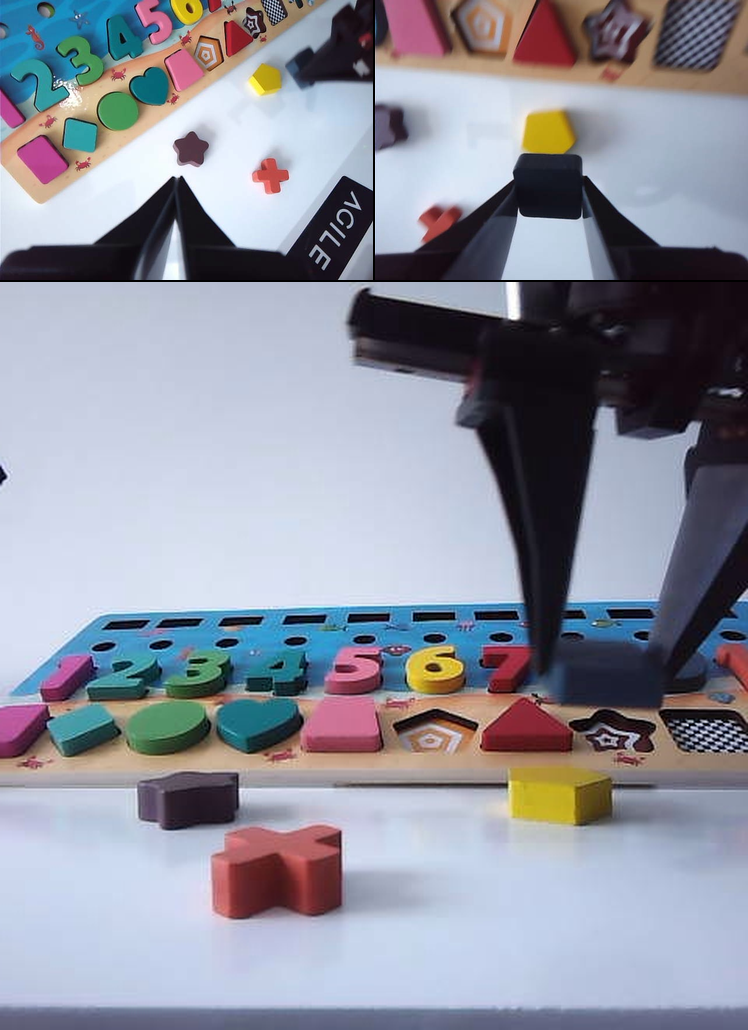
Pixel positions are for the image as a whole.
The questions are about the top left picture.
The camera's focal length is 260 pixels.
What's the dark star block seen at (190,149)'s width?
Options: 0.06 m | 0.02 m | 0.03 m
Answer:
0.03 m
